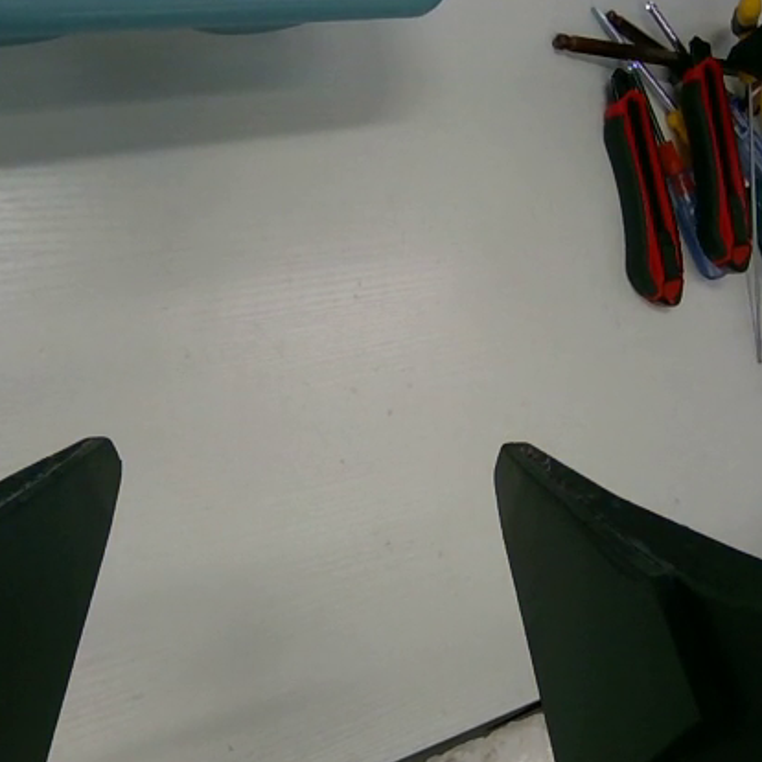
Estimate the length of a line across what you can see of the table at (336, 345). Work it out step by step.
True size ≈ 40.2 cm
Endpoints: (278, 35), (413, 749)
Apparent size = √((413 - 278)² + (749 - 35)²) = 727 px
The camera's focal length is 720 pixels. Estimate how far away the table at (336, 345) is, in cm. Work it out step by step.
Depth = focal length × true size / apparent size = 720 × 40.2 / 727 = 39.8 cm
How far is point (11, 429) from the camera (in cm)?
32.7
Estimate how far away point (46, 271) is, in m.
0.34
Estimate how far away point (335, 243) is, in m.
0.40
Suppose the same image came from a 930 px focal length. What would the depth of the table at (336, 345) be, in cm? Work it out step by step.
Depth = focal length × true size / apparent size = 930 × 40.2 / 727 = 51.4 cm
